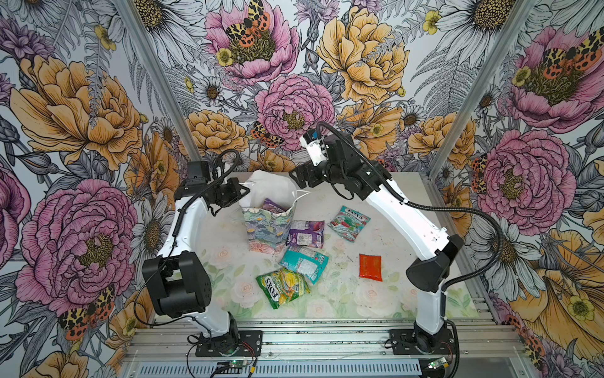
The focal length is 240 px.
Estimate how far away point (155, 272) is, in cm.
42.1
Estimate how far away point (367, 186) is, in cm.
51.4
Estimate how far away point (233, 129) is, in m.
1.08
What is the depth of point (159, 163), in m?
0.91
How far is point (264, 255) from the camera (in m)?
0.95
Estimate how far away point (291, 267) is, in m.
0.87
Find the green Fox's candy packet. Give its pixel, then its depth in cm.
(284, 283), 84.5 cm
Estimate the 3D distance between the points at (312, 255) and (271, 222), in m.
0.23
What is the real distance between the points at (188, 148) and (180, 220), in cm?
70.9
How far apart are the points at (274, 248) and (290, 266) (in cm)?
10.6
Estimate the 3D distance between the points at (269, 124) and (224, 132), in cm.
21.2
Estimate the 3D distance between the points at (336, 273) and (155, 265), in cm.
62.8
